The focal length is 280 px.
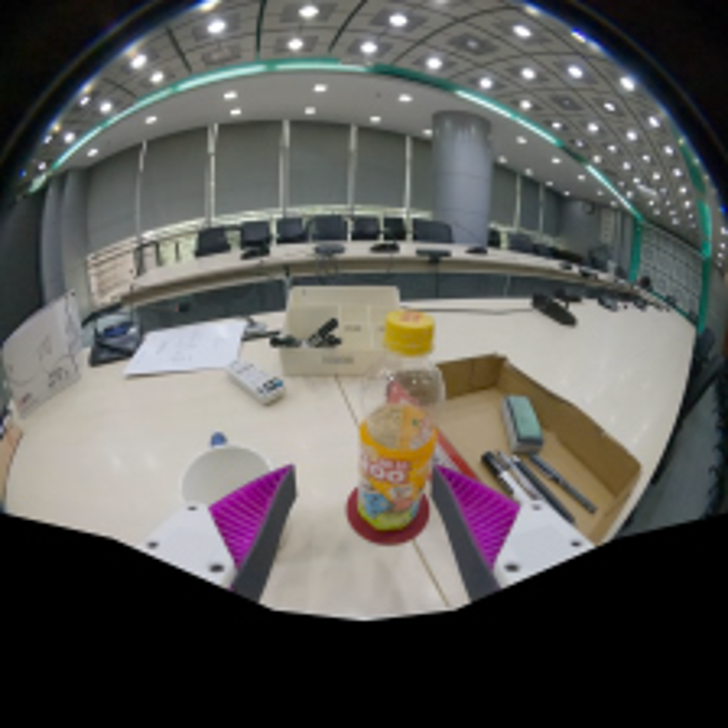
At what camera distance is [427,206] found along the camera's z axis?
572.9 cm

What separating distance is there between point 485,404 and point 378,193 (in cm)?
589.7

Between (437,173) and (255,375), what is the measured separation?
4618mm

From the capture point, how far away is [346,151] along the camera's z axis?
14.347 feet

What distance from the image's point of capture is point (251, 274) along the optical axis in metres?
1.61

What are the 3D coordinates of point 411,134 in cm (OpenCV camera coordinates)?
(101.1, -494.9, 458.1)

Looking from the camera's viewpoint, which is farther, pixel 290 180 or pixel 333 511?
pixel 290 180

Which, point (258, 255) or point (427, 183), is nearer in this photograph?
point (258, 255)

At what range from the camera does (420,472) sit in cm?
20.6

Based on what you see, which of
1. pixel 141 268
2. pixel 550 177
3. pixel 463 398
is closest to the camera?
pixel 463 398

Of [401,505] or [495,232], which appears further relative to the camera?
[495,232]

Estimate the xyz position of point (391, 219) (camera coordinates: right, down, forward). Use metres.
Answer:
(0.557, -2.951, 5.299)

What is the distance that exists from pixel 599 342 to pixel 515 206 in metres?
8.00

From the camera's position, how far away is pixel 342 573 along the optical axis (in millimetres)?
209

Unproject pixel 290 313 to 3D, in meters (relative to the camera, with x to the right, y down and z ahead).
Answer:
(-0.143, -0.096, 0.536)

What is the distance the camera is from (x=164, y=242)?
142.58 inches

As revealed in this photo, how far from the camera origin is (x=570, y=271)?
2391mm

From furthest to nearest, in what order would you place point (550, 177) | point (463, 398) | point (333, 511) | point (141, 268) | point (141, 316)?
point (550, 177), point (141, 268), point (141, 316), point (463, 398), point (333, 511)

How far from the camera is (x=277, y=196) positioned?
4302 mm

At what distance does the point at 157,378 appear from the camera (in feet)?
1.55

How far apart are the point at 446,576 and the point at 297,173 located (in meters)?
5.61

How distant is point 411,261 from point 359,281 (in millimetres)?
395

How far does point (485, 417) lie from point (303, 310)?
382 mm
